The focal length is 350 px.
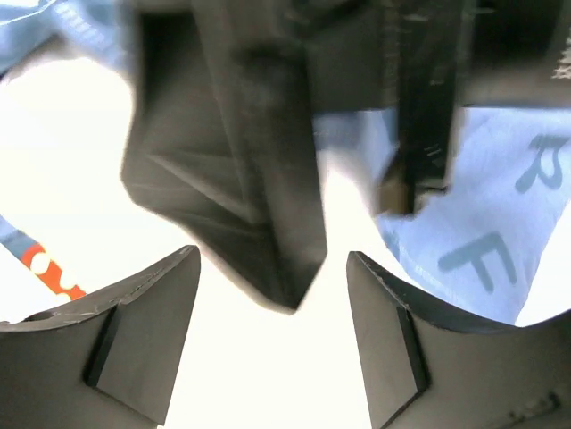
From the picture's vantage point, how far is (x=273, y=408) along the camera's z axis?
0.26 meters

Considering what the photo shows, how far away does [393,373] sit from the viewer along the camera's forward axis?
3.41 inches

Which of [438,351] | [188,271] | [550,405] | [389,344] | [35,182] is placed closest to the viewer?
[550,405]

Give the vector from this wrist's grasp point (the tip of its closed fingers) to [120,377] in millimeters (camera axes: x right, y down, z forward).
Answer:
(-33, 21, -67)

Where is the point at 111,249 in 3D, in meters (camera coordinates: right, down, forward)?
(-0.116, 0.021, 0.232)

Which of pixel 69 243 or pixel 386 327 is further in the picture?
pixel 69 243

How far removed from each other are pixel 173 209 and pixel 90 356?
0.05 meters

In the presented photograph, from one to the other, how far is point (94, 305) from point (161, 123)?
0.05m

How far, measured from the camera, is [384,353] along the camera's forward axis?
94mm

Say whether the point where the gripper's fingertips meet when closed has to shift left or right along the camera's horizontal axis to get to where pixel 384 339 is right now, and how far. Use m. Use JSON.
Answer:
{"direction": "right", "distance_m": 0.033}

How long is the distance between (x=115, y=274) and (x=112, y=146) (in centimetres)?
8.8

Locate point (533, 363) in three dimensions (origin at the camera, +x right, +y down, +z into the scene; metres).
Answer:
(0.031, 0.018, 0.043)

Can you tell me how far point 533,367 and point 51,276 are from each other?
0.819 ft

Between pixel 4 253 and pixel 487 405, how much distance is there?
0.26m

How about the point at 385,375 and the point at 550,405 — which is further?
the point at 385,375

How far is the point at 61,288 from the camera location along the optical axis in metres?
0.22

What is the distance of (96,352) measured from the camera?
72mm

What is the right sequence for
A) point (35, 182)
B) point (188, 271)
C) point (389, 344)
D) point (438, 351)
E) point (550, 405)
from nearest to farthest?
point (550, 405), point (438, 351), point (389, 344), point (188, 271), point (35, 182)

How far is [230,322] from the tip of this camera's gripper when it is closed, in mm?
125

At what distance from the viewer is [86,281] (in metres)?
0.22

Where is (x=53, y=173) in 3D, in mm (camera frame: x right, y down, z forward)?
(-152, -29, 227)

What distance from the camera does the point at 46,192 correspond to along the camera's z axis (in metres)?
0.22

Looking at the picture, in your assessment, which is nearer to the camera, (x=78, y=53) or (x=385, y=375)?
(x=385, y=375)

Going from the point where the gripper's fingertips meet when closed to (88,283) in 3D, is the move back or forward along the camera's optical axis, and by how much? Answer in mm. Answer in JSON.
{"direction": "forward", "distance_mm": 74}

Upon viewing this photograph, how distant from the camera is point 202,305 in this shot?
24.9cm

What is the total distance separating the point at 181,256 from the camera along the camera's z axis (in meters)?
0.13

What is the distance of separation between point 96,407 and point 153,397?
0.102 ft
